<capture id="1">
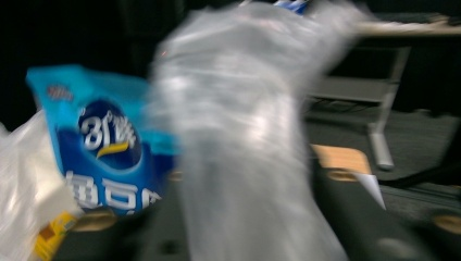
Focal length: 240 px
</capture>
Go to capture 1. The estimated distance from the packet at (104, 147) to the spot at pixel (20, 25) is 135.2 centimeters.
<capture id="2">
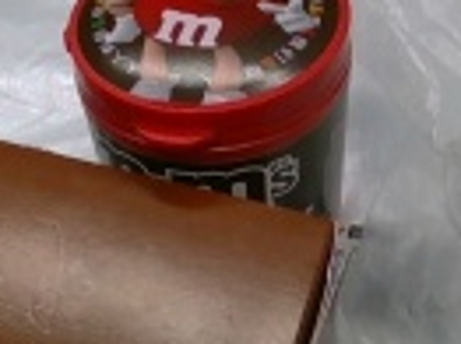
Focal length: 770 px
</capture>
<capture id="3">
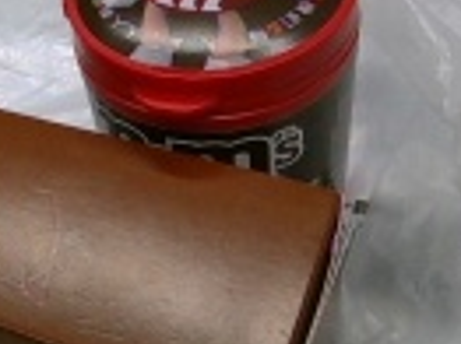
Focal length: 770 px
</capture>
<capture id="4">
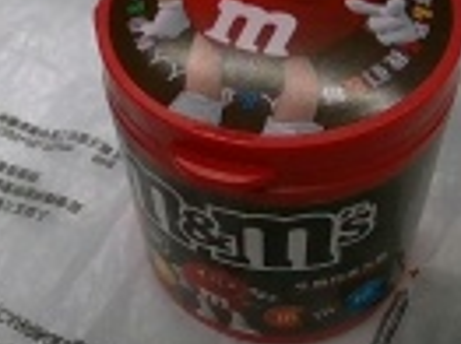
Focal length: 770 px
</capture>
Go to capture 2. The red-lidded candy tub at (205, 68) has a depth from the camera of 15.8 centimeters.
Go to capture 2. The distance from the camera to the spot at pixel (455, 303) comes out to 19.7 centimeters.
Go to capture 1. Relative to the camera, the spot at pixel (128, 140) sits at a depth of 19.1 centimeters.
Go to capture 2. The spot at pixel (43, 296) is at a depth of 14.8 centimeters.
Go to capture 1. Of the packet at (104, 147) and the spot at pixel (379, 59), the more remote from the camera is the spot at pixel (379, 59).
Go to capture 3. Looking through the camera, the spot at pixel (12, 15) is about 27.1 centimeters away.
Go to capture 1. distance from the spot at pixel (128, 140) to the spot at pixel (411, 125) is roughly 195.8 centimeters
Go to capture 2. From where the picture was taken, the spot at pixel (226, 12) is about 16.7 centimeters away.
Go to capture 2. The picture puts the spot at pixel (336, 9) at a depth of 16.9 centimeters.
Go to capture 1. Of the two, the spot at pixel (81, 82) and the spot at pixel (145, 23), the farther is the spot at pixel (145, 23).
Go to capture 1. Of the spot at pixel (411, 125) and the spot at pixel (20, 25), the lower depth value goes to the spot at pixel (20, 25).
